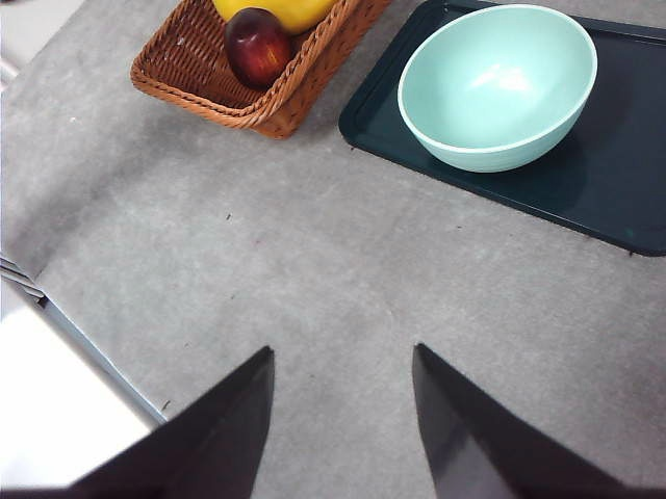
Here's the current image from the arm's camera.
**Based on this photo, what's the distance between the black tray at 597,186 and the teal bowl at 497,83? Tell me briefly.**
About 11.3 centimeters.

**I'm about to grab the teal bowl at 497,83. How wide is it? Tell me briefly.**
Around 12.2 centimeters, I'd say.

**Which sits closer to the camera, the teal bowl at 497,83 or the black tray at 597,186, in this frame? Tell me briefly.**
Closer: the black tray

